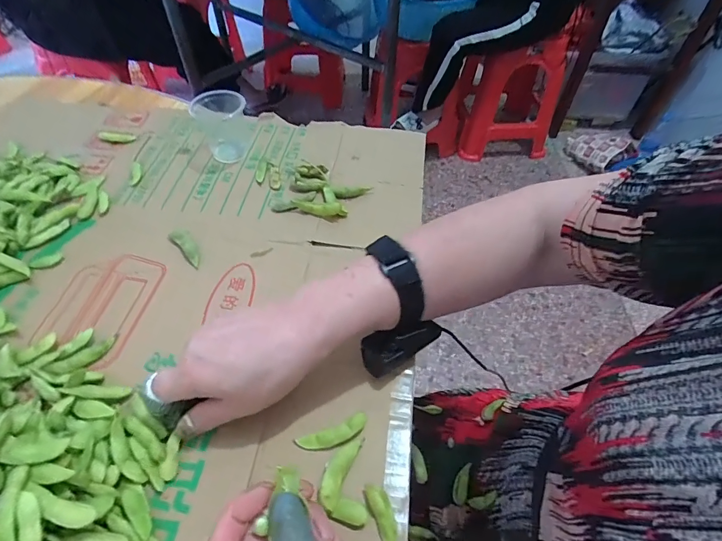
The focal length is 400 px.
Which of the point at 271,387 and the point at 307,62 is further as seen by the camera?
the point at 307,62

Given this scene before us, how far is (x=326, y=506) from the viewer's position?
0.908 ft

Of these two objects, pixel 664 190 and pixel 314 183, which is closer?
pixel 664 190

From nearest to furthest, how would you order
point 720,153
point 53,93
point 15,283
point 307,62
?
point 720,153 → point 15,283 → point 53,93 → point 307,62

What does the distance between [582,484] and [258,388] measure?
0.793 ft

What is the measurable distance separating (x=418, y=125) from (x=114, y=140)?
120.4cm

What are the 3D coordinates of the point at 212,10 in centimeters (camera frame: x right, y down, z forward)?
(-59.5, -103.8, 161.3)

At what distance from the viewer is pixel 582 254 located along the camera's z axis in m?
0.291

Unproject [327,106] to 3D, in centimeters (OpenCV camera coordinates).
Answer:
(-16.3, -80.9, 199.1)

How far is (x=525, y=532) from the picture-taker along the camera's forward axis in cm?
35.9

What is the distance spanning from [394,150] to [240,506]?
1.429ft

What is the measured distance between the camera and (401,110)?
1.823m

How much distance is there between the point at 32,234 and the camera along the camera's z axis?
16.83 inches

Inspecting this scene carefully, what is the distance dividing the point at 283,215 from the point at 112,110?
1.134 ft

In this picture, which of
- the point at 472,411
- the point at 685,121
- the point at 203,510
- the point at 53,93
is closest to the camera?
the point at 203,510

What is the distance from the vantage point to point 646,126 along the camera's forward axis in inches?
67.12

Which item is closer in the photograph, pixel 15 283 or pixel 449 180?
pixel 15 283

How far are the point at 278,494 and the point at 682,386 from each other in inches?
9.28

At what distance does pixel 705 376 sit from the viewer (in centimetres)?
21.2

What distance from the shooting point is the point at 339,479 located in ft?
0.945

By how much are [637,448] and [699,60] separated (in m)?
1.872

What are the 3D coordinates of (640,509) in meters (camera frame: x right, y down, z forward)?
(0.158, 0.135, 0.229)

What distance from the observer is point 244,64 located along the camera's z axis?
1824mm
